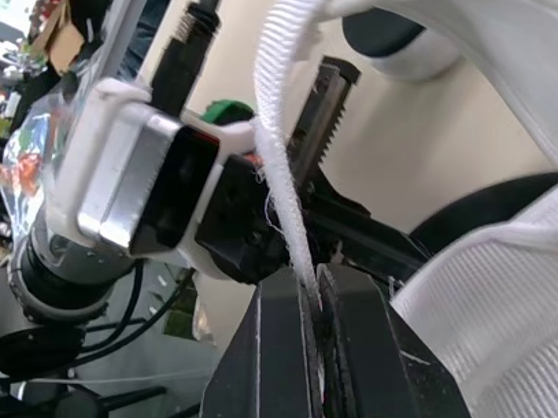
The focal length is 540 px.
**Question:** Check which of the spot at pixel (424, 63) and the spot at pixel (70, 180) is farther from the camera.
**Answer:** Of the spot at pixel (424, 63) and the spot at pixel (70, 180), the more remote from the camera is the spot at pixel (424, 63).

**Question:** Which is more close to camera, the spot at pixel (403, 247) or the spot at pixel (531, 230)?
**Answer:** In the comparison between the spot at pixel (403, 247) and the spot at pixel (531, 230), the closer to the camera is the spot at pixel (531, 230).

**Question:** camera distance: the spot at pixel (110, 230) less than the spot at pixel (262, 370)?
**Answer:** Nope.

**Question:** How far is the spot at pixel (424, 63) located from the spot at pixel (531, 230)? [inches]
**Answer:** The 3D distance between the spot at pixel (424, 63) and the spot at pixel (531, 230) comes to 5.1 inches.

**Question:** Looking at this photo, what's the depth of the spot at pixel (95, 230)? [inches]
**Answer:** From where the picture was taken, the spot at pixel (95, 230) is about 5.8 inches away.

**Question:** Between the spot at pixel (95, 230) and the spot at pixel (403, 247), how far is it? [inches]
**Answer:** The distance of the spot at pixel (403, 247) from the spot at pixel (95, 230) is about 3.6 inches.

